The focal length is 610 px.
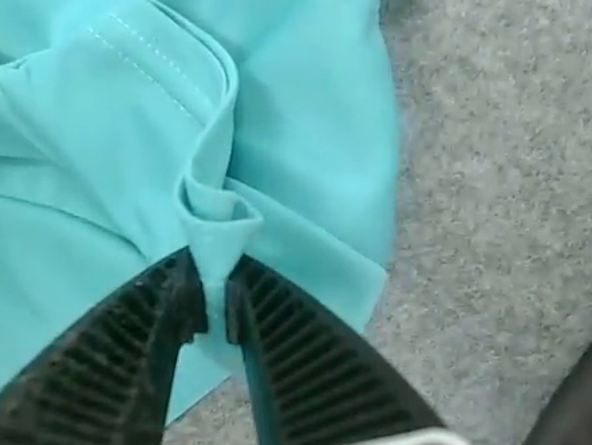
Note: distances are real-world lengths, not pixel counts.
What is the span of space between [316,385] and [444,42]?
0.13m

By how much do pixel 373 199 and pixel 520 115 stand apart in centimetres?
6.5

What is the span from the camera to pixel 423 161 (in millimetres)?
196

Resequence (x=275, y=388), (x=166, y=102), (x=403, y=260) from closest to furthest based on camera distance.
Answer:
(x=275, y=388) → (x=166, y=102) → (x=403, y=260)

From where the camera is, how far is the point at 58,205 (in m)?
0.17

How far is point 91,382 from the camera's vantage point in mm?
92

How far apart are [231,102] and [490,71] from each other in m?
0.09

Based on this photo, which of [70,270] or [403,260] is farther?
[403,260]

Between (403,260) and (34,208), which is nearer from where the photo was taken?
(34,208)

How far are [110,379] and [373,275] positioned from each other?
9.3 centimetres

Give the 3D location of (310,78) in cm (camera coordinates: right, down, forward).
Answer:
(0.4, -3.9, 16.3)

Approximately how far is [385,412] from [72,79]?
0.383 ft

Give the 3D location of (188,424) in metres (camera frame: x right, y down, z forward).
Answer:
(-0.036, 0.067, 0.205)

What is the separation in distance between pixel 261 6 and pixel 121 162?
0.06m

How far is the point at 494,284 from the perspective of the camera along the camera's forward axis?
0.691 ft

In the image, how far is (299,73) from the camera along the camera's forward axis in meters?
0.16

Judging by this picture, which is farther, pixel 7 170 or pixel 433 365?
pixel 433 365

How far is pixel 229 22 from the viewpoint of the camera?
162 mm

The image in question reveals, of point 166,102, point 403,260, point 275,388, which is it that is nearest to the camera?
point 275,388

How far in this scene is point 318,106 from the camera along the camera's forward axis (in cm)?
16.5

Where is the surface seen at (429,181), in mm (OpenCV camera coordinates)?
(42, -13, 198)

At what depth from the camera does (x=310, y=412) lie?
8.9cm

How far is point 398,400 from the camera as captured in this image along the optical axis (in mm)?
90
